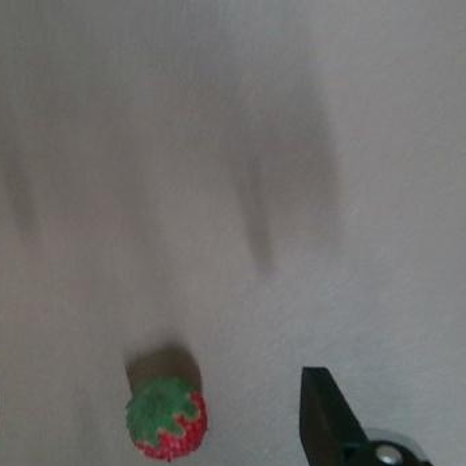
In the wrist camera view, aligning the jaws with the strawberry takes a move of 5 millimeters to the right and 25 millimeters down.
By my estimate, the strawberry is 205 millimeters from the camera.
